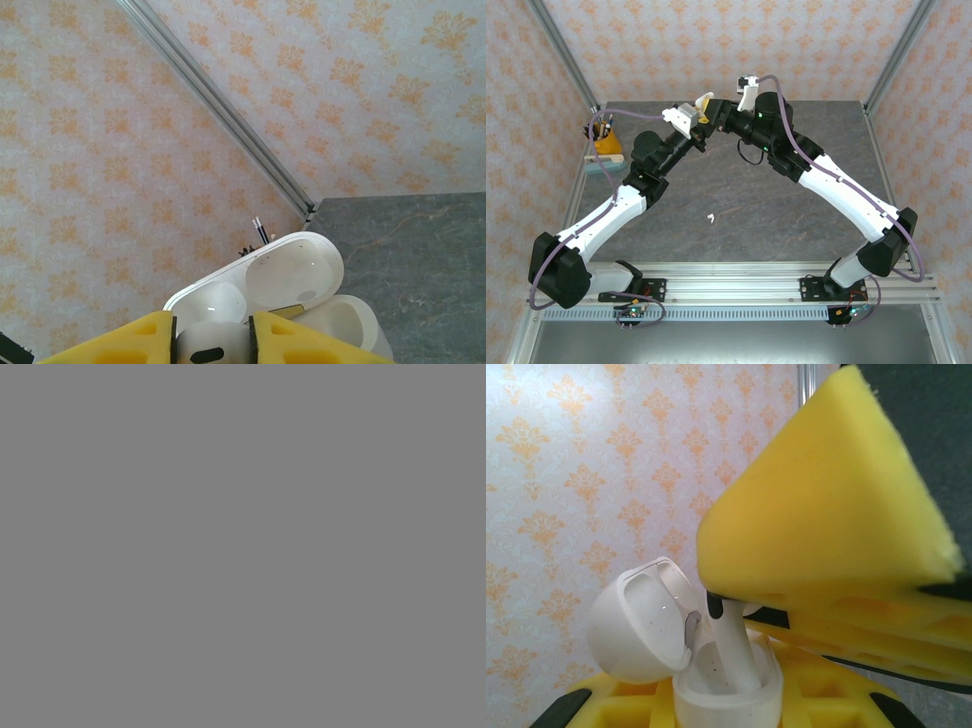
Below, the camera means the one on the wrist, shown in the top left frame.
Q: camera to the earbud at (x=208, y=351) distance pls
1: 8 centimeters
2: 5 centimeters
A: 1
